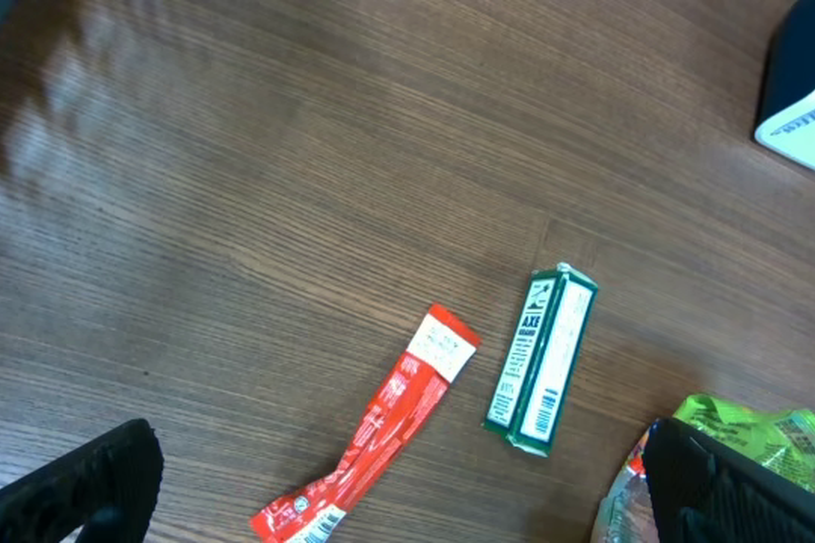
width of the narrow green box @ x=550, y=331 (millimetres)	36
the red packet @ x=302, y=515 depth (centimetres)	23.8
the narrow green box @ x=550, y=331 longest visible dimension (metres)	0.098
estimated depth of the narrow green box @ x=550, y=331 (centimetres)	26.1
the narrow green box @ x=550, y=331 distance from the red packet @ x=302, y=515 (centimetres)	15.6
